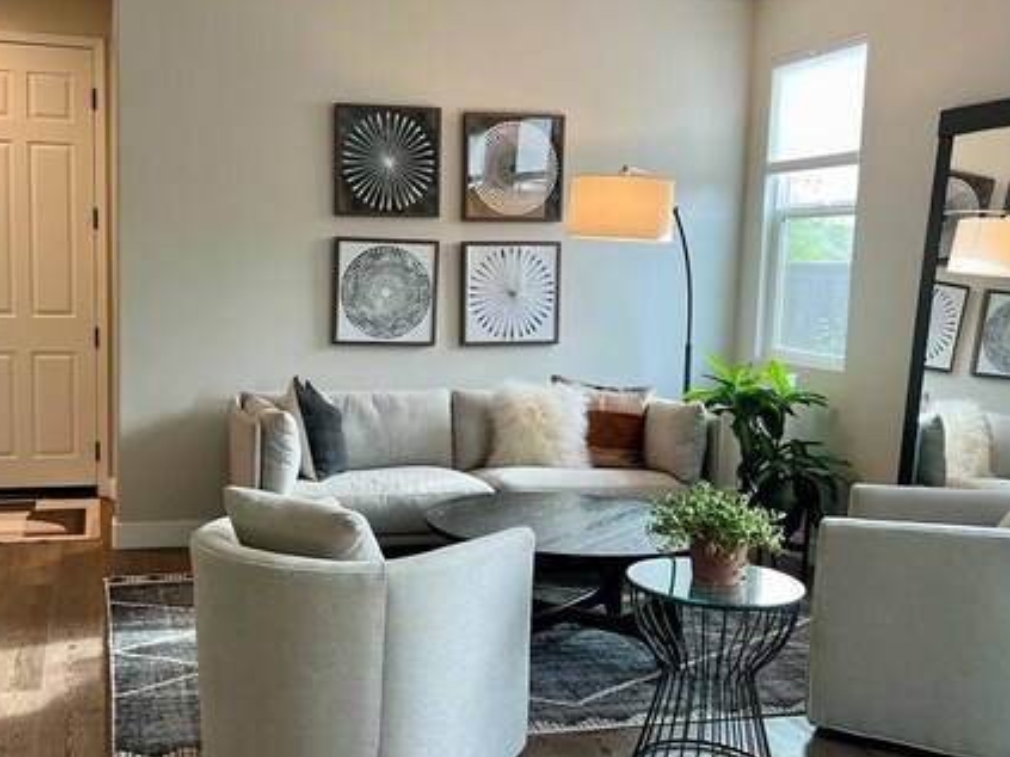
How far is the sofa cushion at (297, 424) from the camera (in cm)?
464.1
